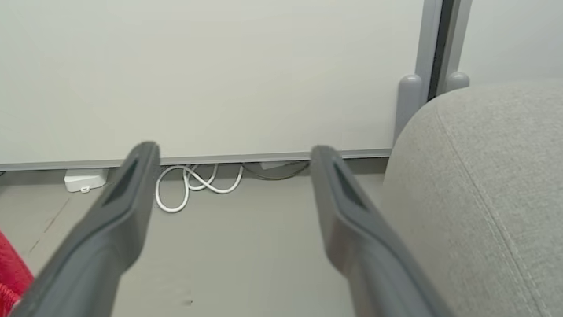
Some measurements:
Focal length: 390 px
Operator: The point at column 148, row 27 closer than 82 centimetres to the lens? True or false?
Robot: True
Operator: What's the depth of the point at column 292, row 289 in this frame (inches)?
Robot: 25.4 inches
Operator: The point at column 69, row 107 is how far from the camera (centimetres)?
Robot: 74.5 centimetres
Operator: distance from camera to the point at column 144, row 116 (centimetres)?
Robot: 76.1 centimetres
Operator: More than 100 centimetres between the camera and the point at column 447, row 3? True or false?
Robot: False
